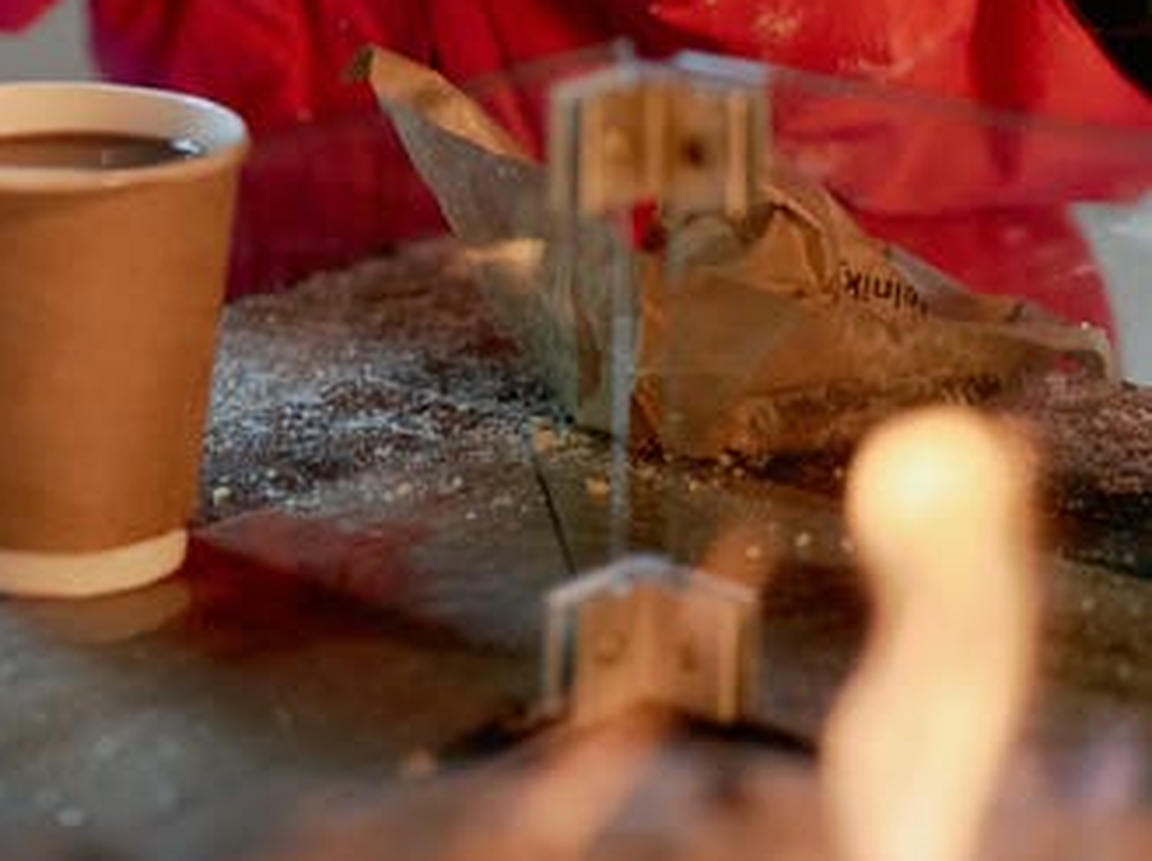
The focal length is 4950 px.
(1) Compute the norm of the vector from the brown paper bag at (712,302) to point (642,180). (in centimetres) A rough figure will do. Say it as you would aloud.
Solution: Seven centimetres
(2) Compute the norm of the vector from point (796,488) to point (411,698). (in centimetres) A rough figure will do. Say it as you would aloud.
Solution: Sixteen centimetres
(3) What's the camera depth reading for point (814,652)? (in centimetres) A rough figure will do. Say it as you would aloud.
Solution: One hundred twenty centimetres
(4) i need the depth for the brown paper bag
(in centimetres) A rough figure will do. Say it as you would aloud.
Solution: One hundred thirty-four centimetres
(5) From the camera, how far is point (642,180)? (in centimetres) A rough figure will do. Say it as you would aloud.
Solution: One hundred twenty-nine centimetres
(6) How far off is point (796,488) from whoever took this picture? (in centimetres) A rough figure will do. Say it as you would aloud.
Solution: One hundred thirty centimetres
(7) Point (411,698) is how far from the camera? (in centimetres) A rough figure will do. Say it as you would aloud.
Solution: One hundred eighteen centimetres
